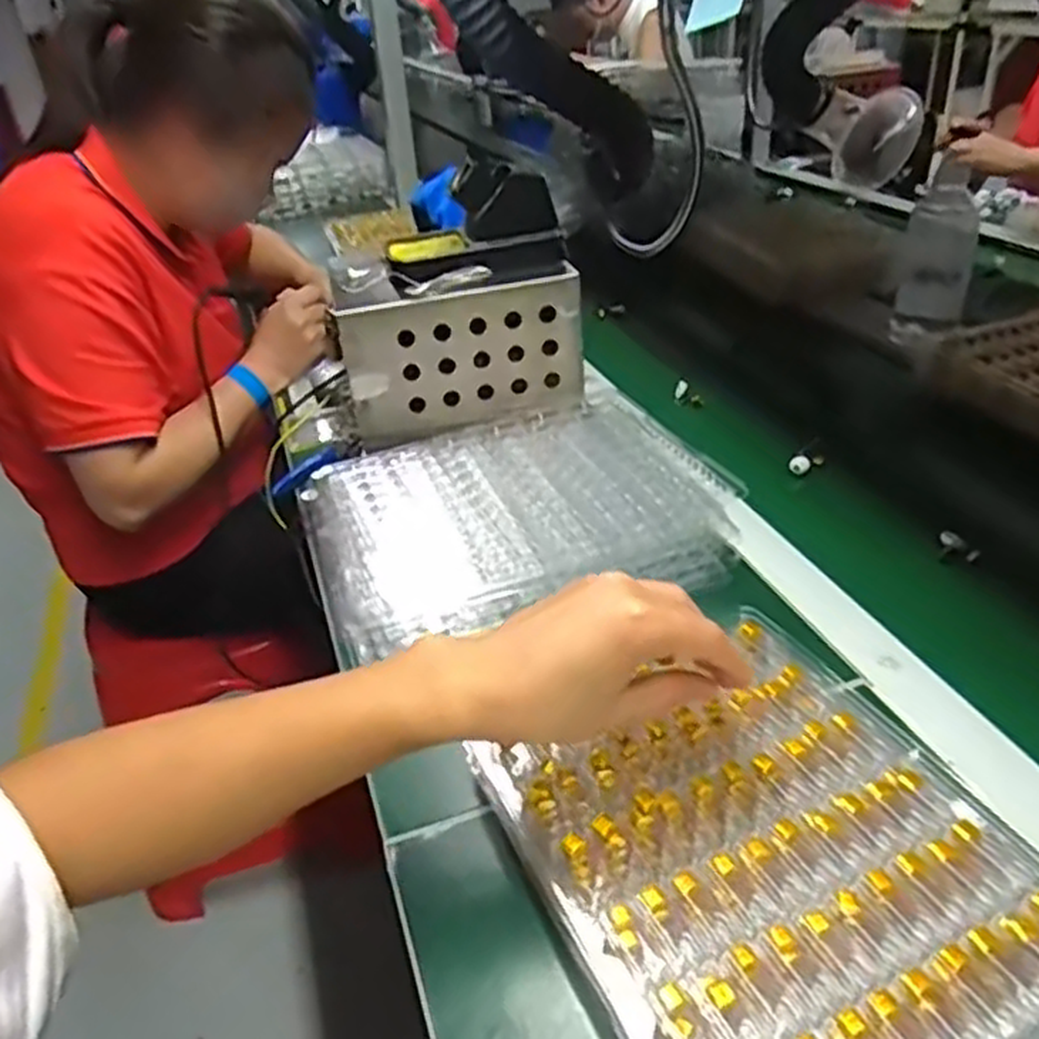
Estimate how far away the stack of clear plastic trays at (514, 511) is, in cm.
63.4
